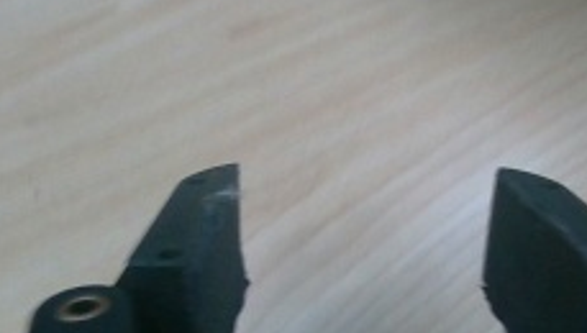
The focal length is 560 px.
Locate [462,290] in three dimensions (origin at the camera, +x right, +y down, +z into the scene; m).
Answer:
(0.049, 0.036, 0.158)

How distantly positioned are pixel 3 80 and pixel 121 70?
5.5cm

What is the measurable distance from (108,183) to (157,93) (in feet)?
0.150

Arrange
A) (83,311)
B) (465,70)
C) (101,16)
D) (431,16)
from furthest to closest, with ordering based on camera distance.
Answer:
1. (101,16)
2. (431,16)
3. (465,70)
4. (83,311)

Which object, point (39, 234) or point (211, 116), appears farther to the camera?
point (211, 116)

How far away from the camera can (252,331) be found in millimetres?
161

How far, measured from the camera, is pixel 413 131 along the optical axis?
0.198 m

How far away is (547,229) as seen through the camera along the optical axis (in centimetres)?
8.2

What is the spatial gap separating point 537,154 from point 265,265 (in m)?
0.097

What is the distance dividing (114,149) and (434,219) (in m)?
0.121

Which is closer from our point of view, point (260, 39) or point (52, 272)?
point (52, 272)

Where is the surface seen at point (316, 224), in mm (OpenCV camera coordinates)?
(8, 19, 180)

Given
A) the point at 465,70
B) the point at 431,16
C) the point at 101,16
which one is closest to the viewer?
the point at 465,70

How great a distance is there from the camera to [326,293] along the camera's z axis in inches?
6.48

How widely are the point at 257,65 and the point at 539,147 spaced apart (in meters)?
0.113

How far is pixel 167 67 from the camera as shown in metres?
0.239

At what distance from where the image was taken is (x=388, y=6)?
0.797 ft

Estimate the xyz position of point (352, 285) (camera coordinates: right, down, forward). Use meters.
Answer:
(0.018, 0.036, 0.165)

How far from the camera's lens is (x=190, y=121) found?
0.711 feet

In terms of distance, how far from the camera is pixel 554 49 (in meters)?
0.212

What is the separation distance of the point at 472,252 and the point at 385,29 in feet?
0.356

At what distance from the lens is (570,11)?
224 millimetres

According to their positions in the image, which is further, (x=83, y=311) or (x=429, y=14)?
(x=429, y=14)
